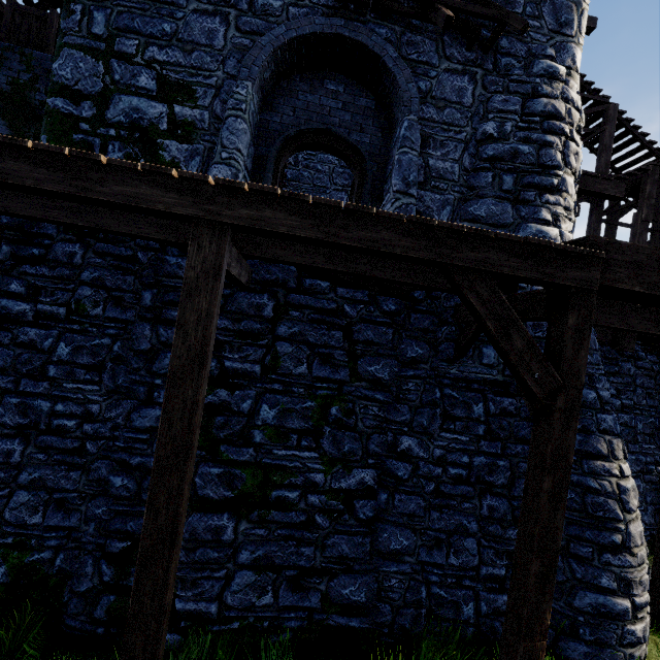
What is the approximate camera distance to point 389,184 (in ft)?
21.2

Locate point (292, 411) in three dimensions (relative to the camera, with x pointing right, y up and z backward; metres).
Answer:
(-0.62, -1.34, -5.40)

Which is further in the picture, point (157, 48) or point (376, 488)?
point (157, 48)

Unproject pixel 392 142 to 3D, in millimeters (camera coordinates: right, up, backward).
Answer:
(1291, 3873, -6828)

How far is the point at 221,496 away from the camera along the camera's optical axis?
4.95m

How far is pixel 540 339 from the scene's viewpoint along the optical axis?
564 cm

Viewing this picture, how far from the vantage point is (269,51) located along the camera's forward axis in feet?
19.5

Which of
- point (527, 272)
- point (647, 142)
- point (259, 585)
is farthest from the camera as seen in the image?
point (647, 142)

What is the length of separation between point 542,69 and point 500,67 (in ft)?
2.62

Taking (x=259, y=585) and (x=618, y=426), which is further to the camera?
(x=618, y=426)

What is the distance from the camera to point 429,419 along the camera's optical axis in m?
5.63

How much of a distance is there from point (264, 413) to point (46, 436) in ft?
10.3

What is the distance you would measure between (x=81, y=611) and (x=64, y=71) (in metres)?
8.54

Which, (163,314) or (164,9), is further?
(164,9)

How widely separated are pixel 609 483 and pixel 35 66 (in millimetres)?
14186

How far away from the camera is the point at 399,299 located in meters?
6.07

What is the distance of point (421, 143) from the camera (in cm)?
629

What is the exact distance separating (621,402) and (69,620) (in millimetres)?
12685

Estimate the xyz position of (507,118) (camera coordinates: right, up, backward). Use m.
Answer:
(3.38, 4.02, -6.26)

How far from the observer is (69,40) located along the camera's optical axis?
572cm

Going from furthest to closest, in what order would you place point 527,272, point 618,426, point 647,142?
point 647,142
point 618,426
point 527,272

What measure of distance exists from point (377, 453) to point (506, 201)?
525 cm

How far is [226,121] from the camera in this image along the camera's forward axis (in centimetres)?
576
